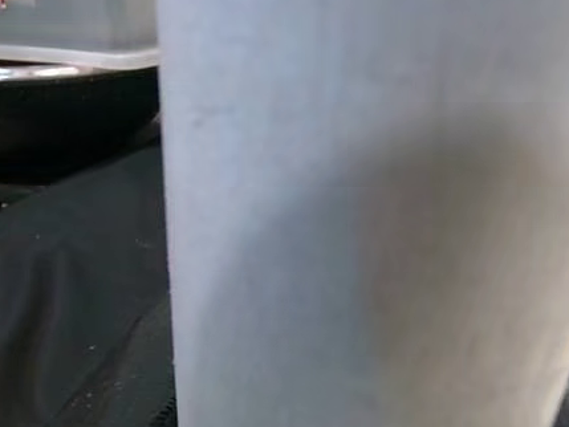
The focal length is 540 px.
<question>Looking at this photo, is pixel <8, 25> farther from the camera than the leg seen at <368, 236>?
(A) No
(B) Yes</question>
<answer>B</answer>
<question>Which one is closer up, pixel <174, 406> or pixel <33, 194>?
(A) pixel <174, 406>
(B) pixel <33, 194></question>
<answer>A</answer>
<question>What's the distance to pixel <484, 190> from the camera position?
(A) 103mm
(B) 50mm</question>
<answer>B</answer>
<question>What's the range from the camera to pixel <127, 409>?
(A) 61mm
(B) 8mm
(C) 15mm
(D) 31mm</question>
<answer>A</answer>
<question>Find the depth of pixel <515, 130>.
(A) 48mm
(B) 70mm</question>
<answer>A</answer>
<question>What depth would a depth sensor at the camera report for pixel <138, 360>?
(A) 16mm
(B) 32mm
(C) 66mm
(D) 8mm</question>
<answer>C</answer>
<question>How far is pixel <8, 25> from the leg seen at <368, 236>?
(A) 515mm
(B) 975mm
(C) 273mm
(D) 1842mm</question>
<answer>A</answer>
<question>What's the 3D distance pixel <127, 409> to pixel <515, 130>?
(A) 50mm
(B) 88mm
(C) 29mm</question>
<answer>A</answer>
